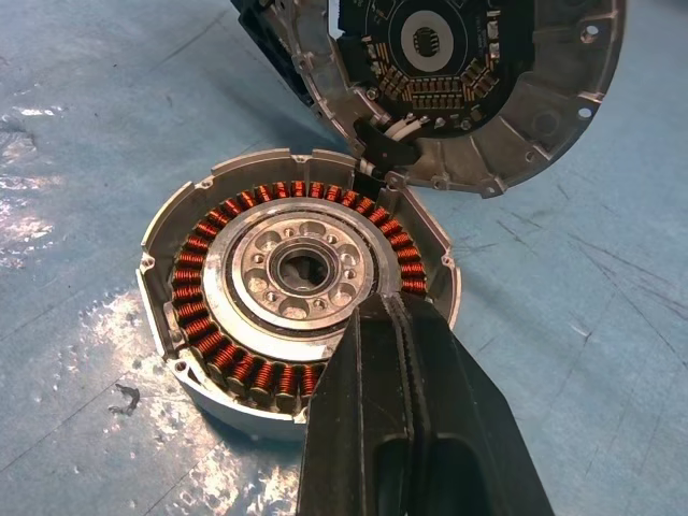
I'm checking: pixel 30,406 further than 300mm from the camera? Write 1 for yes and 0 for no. 0
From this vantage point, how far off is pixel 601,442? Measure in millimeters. It's about 141mm away.
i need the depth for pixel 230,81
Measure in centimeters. 22.6cm.
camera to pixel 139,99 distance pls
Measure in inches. 8.2in, roughly.
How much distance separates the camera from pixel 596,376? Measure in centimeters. I'd estimate 15.4cm.
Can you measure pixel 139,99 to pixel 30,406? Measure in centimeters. Best guess: 14.9cm.
